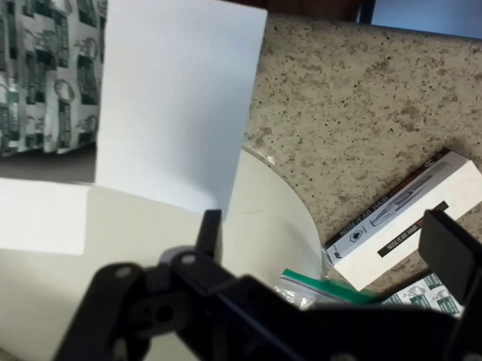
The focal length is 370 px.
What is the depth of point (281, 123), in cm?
34.4
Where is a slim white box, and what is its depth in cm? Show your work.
Pixel: (393, 231)
Endpoints: (327, 274), (475, 165)
Span in pixels = sqrt((475 - 327)^2 + (274 - 165)^2) = 184 px
True span: about 18.3 cm
Depth = focal length * true span / span in pixels = 370 * 18.3 / 184 = 36.8 cm
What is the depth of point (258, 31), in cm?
14.6
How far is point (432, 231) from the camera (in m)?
0.150
